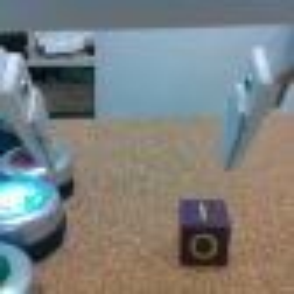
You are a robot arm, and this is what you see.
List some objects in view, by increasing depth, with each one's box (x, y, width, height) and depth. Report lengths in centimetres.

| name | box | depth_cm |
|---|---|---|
| dark purple cube | [178, 200, 53, 66] | 26.1 |
| silver round push button | [0, 178, 66, 84] | 26.3 |
| white paper stack | [28, 32, 66, 24] | 148.8 |
| brown cardboard box | [38, 84, 56, 28] | 151.8 |

